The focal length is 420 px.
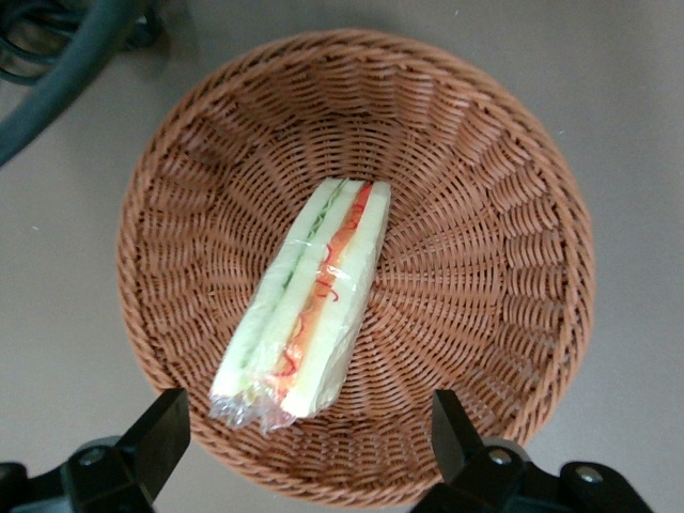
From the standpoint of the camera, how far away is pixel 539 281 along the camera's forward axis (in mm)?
248

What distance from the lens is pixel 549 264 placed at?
24.0cm

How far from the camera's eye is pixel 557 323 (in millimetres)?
235

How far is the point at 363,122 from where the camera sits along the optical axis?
277mm

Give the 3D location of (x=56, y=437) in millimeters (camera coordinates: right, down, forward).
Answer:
(-263, 160, 375)

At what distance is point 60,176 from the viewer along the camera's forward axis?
0.334 meters

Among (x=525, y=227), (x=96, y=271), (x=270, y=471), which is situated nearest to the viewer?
(x=525, y=227)

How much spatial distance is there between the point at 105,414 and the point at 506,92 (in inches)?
15.65

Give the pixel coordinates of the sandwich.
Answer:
[306,306]

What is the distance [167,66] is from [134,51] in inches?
1.13

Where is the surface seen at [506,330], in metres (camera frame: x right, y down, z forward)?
(0.106, 0.045, 0.272)

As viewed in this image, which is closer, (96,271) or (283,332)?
(283,332)

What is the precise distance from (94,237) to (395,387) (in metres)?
0.268

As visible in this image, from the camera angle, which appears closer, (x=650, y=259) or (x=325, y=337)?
(x=325, y=337)

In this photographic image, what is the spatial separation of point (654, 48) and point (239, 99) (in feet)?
0.833

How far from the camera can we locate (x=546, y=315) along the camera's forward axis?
24.3 cm

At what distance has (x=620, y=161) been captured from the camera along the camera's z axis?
0.263 meters

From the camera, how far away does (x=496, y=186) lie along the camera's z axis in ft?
0.848
